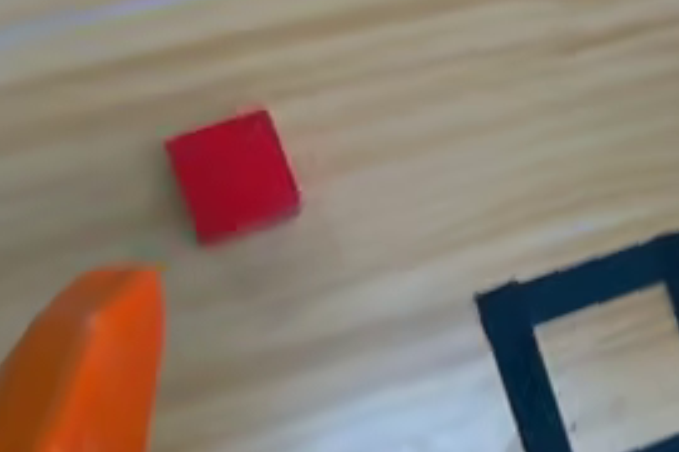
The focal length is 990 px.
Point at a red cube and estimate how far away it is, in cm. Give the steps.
Location: (232, 169)
Edge pixels: (216, 123), (253, 230)
Span in pixels = √((253 - 216)² + (230 - 123)²) = 113 px
Physical span ≈ 4.2 cm
Distance from the camera = focal length × physical span / span in pixels = 990 × 4.2 / 113 = 36.8 cm
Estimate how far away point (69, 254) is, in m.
0.388
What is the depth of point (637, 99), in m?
0.435
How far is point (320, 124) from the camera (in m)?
0.411
